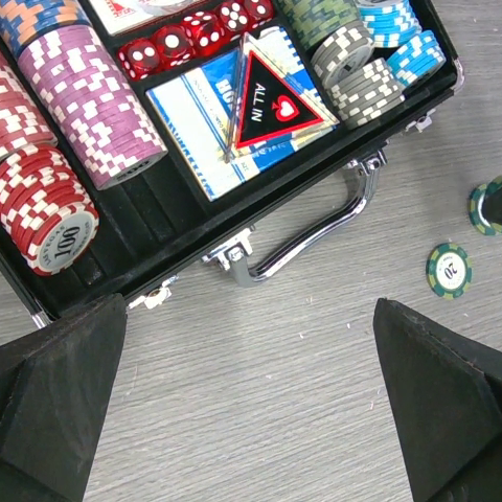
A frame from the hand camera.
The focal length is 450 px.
Operator: How far forward, along the gripper's axis, is the green-rimmed round poker chip @ <449, 267> from the tips of the jaws, in meters? Reply in plain English.
Robot: Along the gripper's pointing direction, the green-rimmed round poker chip @ <449, 267> lies ahead of the fingertips by 0.118 metres.
Operator: Is the case handle @ <229, 255> beyond where the jaws end up after a 0.16 metres advance along their pointing direction?
Robot: No
Operator: right shift needed to reach the green-rimmed round poker chip @ <449, 267>?
Robot: Yes
Operator: Need the left-right offset of the case handle @ <229, 255> wrt the fingertips. Give it in meters. Reply in plain English.
Robot: The TCP must translate sideways to align with the case handle @ <229, 255>, by 0.011 metres left.
